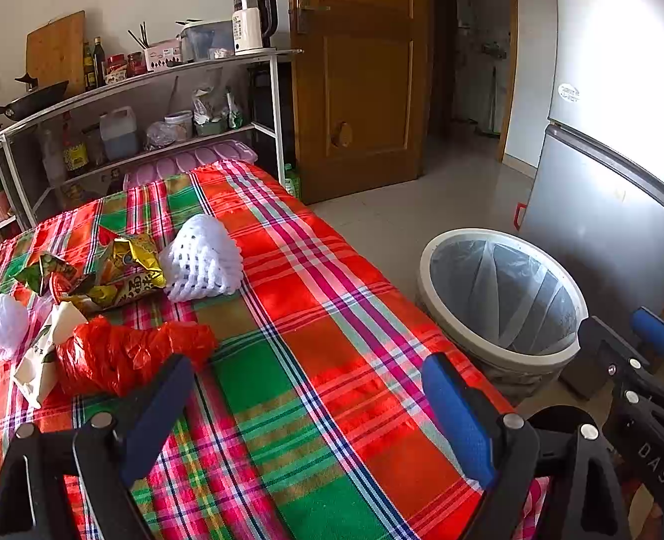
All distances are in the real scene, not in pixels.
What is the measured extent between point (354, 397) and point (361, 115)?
1.39 meters

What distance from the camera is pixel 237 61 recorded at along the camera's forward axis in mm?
893

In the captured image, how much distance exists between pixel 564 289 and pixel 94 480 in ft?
1.58

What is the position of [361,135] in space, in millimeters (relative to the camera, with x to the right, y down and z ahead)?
(149, -638, 1361)

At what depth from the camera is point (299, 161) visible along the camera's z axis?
1.28 metres

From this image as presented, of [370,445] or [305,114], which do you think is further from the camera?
[305,114]

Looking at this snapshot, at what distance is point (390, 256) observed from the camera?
1.16m

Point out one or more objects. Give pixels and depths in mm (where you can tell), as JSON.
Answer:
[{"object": "crumpled red plastic bag", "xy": [126, 356], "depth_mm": 149}, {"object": "wooden door", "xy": [355, 67], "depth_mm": 1139}, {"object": "plaid-covered table", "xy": [321, 376], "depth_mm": 189}, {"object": "small white foam net", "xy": [1, 326]}, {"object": "large white foam net", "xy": [203, 259]}, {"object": "white wrapper", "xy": [39, 356]}]

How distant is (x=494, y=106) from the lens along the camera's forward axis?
292.7 centimetres

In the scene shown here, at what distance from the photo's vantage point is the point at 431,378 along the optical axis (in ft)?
0.35

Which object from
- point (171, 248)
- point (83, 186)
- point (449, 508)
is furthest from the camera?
point (83, 186)

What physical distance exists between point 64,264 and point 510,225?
5.571ft

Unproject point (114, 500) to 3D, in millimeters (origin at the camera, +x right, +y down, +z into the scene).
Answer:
(-42, 47, 37)

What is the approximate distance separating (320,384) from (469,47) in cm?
358.0

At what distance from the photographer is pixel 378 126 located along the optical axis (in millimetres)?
1382

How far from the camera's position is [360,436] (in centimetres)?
15.8

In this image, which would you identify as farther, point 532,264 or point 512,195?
point 512,195

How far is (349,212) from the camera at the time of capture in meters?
1.41
